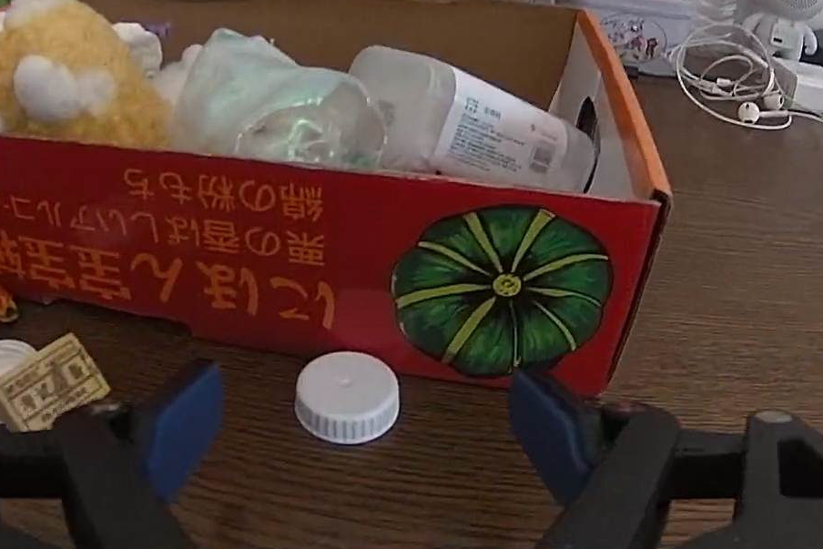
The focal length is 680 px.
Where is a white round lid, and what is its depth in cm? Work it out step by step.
Location: (345, 391)
Edges: (296, 398), (399, 398)
Apparent span = 399 − 296 = 103 px
Actual span ≈ 2.8 cm
Distance = focal length × actual span / apparent span = 680 × 2.8 / 103 = 18.5 cm
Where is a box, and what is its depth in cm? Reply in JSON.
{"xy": [248, 252], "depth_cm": 18.7}
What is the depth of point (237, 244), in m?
0.187
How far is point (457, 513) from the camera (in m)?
0.160
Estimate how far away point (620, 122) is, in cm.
21.7
